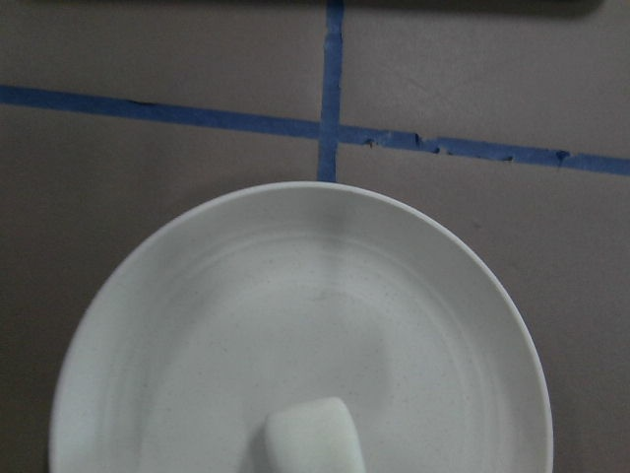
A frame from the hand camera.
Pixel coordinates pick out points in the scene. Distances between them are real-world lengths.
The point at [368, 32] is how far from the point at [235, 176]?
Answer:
0.115 m.
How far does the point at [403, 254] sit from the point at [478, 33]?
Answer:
0.148 m.
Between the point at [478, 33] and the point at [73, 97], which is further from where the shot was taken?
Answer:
The point at [478, 33].
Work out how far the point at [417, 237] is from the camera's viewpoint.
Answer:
0.212 m.
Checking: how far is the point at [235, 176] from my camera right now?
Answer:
0.231 m.
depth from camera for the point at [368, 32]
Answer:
0.259 m.
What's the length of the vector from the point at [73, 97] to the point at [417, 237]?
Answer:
0.186 m.
